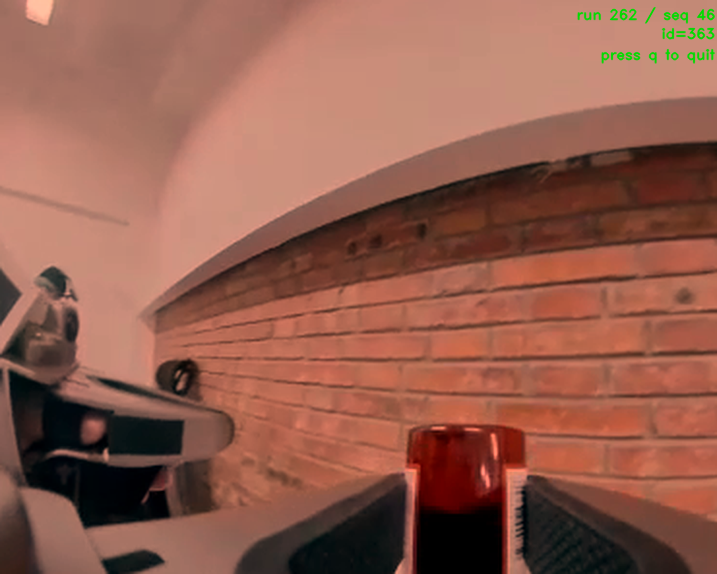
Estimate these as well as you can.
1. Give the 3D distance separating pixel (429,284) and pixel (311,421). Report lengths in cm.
approx 45.1cm
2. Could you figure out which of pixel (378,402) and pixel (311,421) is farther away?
Pixel (311,421) sits farther back.
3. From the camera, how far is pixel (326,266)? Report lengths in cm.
Its depth is about 78.2cm.
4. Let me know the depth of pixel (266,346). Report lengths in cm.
The depth is 92.0cm.
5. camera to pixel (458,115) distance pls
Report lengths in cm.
I'd say 40.7cm.
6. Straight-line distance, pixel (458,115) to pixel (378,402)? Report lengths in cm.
roughly 52.9cm
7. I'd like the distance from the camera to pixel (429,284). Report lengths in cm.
Somewhere near 54.5cm.
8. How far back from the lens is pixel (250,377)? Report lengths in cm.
Somewhere near 96.1cm.
